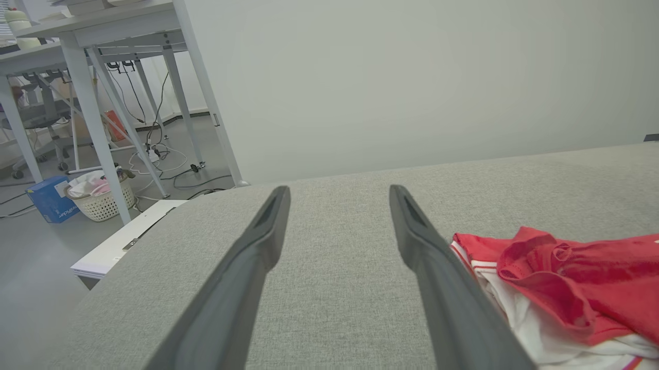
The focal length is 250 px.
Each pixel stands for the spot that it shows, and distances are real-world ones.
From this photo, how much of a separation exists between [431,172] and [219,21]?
22.34 inches

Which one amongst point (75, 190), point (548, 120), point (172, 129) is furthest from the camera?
point (172, 129)

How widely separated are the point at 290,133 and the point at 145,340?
0.54m

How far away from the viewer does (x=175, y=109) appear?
9.056ft

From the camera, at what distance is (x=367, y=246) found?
29.4cm

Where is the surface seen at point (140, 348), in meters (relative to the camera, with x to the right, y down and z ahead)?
(-0.178, 0.163, 0.227)

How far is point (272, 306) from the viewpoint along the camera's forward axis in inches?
9.70

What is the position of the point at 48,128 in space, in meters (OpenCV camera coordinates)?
(-2.435, -0.418, 2.059)

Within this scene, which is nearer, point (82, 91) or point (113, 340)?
point (113, 340)

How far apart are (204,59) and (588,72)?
91.4 cm

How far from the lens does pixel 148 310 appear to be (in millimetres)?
264

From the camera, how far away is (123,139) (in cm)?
249.8

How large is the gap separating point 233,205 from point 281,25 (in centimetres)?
41.5

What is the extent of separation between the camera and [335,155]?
711 millimetres

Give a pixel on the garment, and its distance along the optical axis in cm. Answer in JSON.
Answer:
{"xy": [566, 282], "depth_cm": 15.6}

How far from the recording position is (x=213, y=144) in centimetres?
201.4

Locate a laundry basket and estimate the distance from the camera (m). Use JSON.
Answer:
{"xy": [100, 198], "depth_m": 1.133}

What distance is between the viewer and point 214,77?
0.63m

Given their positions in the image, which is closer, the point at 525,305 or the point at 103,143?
the point at 525,305
